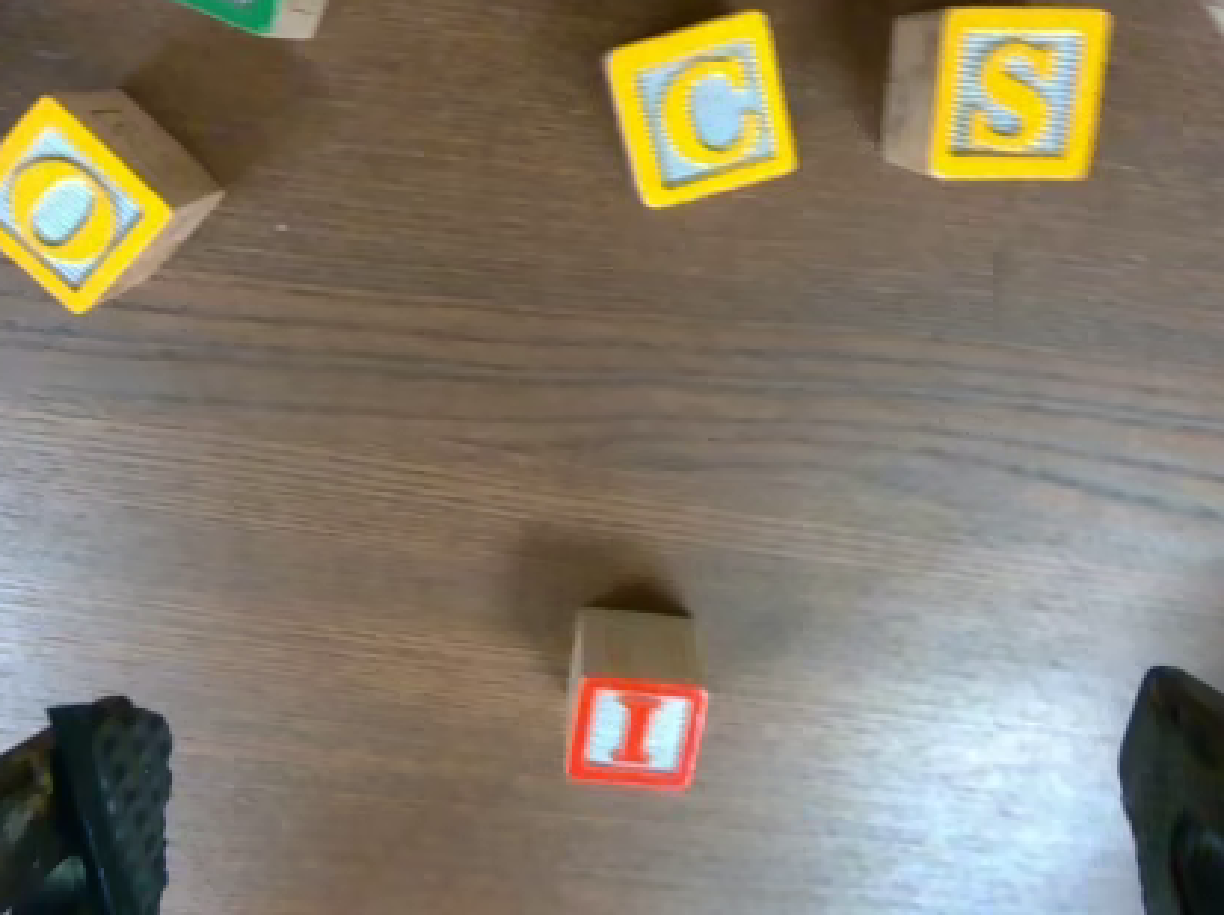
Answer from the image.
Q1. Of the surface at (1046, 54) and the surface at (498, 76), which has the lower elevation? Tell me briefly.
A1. The one that's lower is the surface at (498, 76).

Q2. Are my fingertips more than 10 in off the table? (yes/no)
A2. no

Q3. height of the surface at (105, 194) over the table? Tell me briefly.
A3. The surface at (105, 194) is 1.3 in above the table.

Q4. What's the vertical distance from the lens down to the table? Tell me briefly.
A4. The camera is 8.7 in above the table.

